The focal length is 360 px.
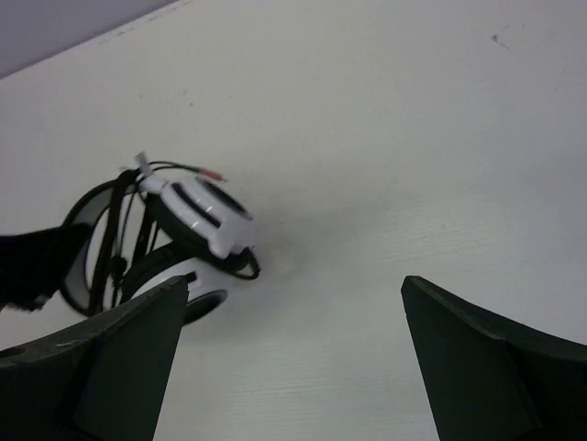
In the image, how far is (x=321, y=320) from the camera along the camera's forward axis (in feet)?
1.43

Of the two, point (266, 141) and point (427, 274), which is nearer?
point (427, 274)

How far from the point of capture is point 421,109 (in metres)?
0.44

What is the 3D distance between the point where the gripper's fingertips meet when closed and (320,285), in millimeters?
302

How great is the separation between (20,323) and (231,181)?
1.463 ft

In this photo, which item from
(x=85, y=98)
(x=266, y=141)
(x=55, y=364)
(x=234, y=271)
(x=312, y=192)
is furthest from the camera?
(x=85, y=98)

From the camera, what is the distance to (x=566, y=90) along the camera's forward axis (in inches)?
15.43

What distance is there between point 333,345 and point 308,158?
0.24 m

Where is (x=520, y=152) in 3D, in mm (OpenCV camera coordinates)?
(247, -79, 396)

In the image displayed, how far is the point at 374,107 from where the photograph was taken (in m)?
0.46

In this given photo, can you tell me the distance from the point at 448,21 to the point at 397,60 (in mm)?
75

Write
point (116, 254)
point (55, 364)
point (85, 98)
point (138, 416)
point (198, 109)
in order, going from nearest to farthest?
point (55, 364) < point (138, 416) < point (116, 254) < point (198, 109) < point (85, 98)

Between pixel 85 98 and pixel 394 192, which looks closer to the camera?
pixel 394 192

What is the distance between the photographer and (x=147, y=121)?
23.09 inches

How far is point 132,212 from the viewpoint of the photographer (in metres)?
0.56

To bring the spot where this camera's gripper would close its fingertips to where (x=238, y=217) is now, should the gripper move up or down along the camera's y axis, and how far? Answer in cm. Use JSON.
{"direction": "up", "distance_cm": 2.8}

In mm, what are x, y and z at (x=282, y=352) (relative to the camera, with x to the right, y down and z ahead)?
(-20, 159, 445)

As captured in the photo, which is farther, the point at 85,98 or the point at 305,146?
the point at 85,98

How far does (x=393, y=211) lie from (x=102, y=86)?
55.5 centimetres

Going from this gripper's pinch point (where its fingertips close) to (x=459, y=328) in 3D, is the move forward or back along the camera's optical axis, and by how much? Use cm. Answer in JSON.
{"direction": "back", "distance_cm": 5.1}

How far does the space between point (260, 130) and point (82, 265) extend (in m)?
0.28

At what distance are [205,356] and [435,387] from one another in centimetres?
41.8

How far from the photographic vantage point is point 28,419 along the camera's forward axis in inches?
2.43

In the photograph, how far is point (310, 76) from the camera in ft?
1.64

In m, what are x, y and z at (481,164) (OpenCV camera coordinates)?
(0.209, -0.066, 0.407)

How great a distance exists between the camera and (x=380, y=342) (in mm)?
410

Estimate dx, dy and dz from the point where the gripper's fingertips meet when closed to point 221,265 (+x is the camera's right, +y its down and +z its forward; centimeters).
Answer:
(-6.5, 1.4, 16.7)
